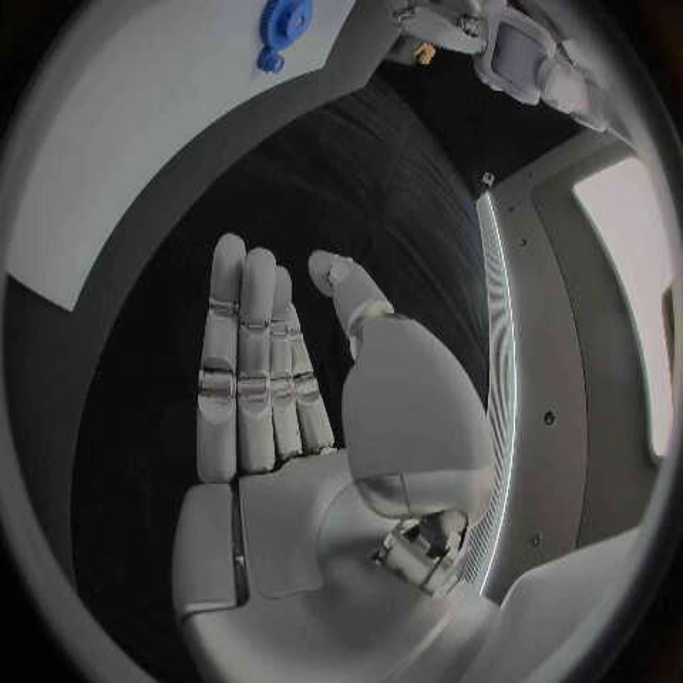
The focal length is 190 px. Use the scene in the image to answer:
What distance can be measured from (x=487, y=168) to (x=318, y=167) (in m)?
2.818

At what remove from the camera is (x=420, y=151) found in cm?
131.3

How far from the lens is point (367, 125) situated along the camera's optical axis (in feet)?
3.102

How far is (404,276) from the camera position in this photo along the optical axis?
36.54 inches

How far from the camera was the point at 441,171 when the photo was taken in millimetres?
1517

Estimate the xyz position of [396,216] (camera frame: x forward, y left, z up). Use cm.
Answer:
(95.6, -33.1, 54.9)

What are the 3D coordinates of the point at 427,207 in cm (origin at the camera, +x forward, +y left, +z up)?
(118.1, -66.1, 77.7)

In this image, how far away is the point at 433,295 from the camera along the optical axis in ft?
3.438

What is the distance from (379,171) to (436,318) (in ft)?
2.494

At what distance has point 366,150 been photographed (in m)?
0.900

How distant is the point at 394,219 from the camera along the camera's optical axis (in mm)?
948

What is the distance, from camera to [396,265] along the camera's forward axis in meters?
0.903

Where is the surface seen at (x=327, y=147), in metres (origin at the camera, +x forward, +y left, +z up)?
(0.744, 0.041, 0.740)

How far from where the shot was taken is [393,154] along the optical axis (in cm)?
105.4

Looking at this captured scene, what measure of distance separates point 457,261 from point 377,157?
894 mm
